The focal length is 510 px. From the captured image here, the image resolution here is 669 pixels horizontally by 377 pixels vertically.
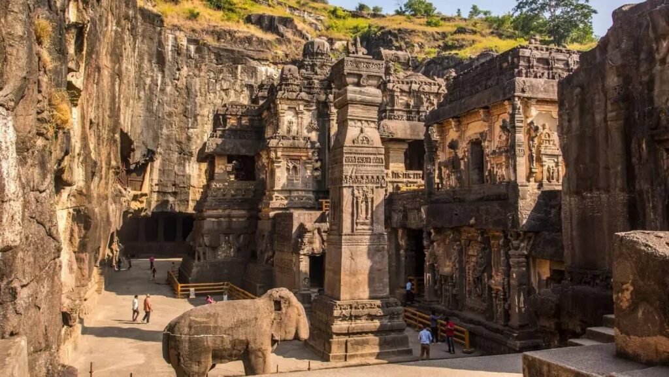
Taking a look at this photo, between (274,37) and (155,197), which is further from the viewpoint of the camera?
(274,37)

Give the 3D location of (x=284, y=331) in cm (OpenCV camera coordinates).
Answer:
(-84, 239, 853)

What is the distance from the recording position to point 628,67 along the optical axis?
273 inches

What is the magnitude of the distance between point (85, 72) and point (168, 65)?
26.8 metres

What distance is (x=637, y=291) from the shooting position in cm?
362

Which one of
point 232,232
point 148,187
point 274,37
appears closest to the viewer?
point 232,232

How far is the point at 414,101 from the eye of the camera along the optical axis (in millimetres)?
24781

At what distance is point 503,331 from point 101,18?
11650mm

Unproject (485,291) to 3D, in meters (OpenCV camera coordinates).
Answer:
(4.21, 2.86, 14.19)

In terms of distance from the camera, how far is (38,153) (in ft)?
15.6

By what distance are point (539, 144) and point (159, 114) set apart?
2715cm

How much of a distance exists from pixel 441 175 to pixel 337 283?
308 inches

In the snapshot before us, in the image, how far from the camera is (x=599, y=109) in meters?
7.39

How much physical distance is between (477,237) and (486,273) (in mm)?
1039

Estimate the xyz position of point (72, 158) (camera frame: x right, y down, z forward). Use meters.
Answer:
(-4.38, -0.50, 8.53)

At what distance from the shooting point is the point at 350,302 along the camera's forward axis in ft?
34.2

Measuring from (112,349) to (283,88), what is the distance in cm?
1352

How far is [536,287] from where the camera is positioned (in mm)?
12586

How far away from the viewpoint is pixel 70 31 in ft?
26.0

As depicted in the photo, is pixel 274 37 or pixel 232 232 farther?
pixel 274 37

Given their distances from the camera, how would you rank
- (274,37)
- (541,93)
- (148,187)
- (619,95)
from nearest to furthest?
(619,95)
(541,93)
(148,187)
(274,37)

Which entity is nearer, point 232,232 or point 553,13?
point 232,232

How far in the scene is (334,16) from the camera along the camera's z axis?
64188 mm
